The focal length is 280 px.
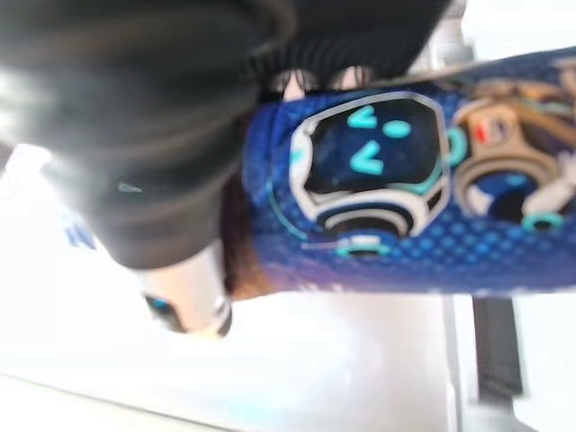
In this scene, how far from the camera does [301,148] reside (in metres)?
0.068

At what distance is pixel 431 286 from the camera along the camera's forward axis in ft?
0.235

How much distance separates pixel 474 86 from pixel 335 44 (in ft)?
0.104

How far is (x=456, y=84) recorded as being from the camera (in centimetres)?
6.3

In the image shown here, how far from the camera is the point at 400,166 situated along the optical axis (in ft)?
0.202

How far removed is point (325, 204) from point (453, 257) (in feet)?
0.105

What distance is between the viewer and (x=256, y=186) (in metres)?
0.072

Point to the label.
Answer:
(378, 211)

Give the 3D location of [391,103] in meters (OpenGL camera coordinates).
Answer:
(0.027, 0.029, -0.065)

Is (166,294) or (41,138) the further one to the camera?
(166,294)

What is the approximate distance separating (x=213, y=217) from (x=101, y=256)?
31 millimetres

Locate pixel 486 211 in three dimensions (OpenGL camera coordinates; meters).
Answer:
(0.046, 0.004, -0.061)

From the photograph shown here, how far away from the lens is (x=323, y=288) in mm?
77

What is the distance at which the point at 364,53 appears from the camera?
0.226 feet

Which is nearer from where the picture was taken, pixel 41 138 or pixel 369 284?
pixel 41 138

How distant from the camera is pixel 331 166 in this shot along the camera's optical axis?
0.066 m
